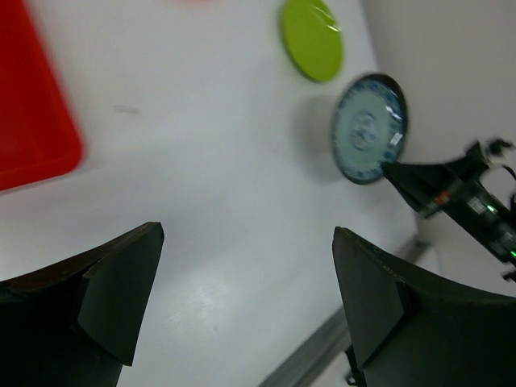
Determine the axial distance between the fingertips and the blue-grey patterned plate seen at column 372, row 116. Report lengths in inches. 11.9
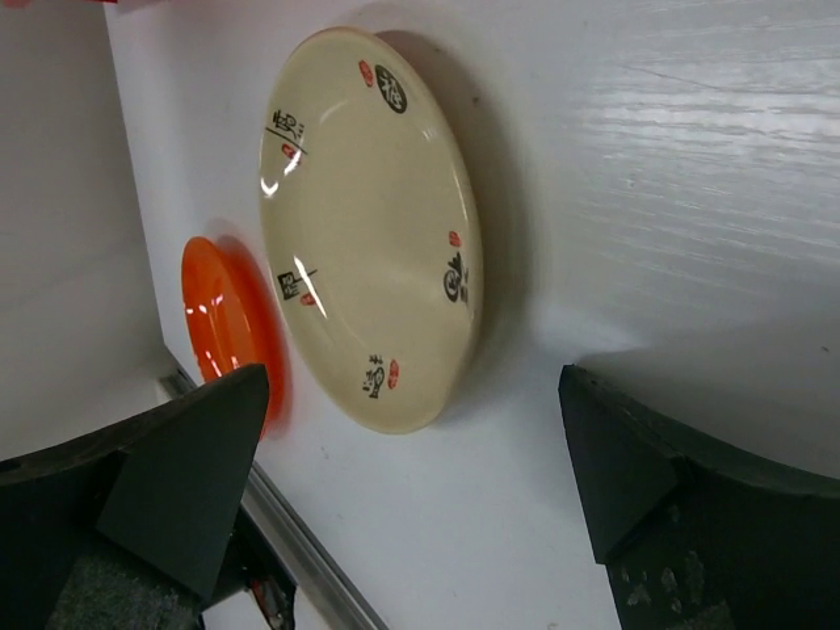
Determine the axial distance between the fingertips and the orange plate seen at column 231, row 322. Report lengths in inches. 5.6
